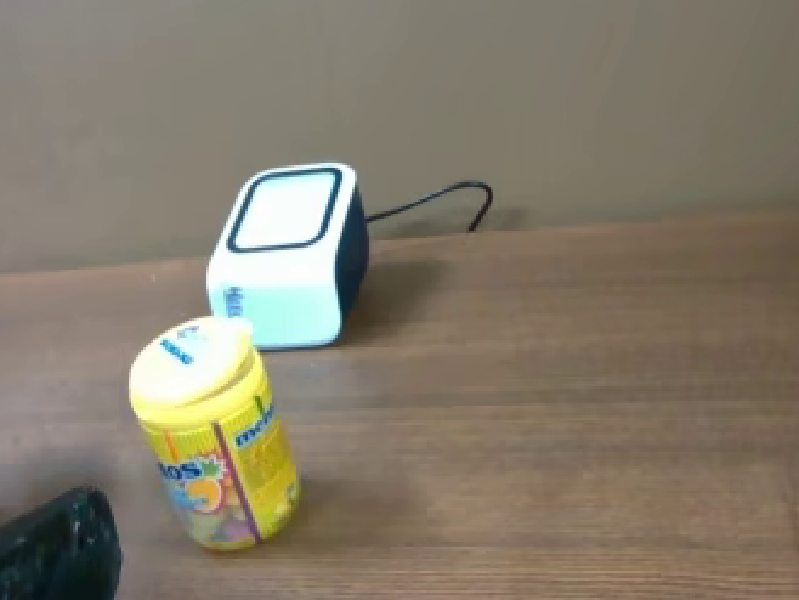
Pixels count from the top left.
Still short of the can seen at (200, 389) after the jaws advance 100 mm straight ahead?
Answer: Yes.
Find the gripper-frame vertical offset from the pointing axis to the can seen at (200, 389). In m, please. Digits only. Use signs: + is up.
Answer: -0.121
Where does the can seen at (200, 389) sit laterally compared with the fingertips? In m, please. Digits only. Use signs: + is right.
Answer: -0.125
